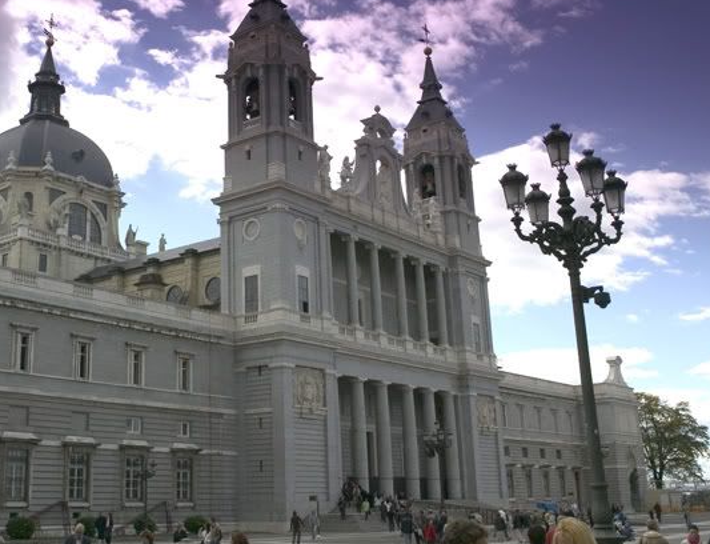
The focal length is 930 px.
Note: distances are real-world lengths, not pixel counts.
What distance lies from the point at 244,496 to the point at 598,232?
34.9 m

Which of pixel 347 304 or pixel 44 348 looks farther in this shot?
pixel 347 304

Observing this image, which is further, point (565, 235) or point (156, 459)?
point (156, 459)

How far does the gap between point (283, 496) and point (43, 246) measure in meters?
41.4

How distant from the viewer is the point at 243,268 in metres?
52.5

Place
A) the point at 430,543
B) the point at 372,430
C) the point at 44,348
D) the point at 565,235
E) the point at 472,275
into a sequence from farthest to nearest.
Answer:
1. the point at 472,275
2. the point at 372,430
3. the point at 44,348
4. the point at 430,543
5. the point at 565,235

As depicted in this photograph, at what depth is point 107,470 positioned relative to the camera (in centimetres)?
4282

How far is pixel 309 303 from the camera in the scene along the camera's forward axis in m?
52.5

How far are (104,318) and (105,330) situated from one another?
59 centimetres

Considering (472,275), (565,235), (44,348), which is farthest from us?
(472,275)

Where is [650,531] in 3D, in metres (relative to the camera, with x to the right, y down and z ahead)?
(4.43, 3.88, 13.93)

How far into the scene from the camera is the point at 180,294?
211ft

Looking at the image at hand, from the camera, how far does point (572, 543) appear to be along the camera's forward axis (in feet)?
19.0

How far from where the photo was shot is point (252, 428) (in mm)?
49781

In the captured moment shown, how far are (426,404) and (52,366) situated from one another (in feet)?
91.8

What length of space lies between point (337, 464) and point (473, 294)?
2167 cm

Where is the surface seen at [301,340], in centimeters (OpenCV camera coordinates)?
(-289, 372, 5037)

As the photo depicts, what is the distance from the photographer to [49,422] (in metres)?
40.7

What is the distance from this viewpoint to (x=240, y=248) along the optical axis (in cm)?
5279

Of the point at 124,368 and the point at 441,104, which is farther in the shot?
the point at 441,104

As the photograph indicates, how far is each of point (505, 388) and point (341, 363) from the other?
29.5 m

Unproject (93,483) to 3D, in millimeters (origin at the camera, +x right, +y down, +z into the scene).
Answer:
(-11865, 9595, 42001)

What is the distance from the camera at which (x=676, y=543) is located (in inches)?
1410
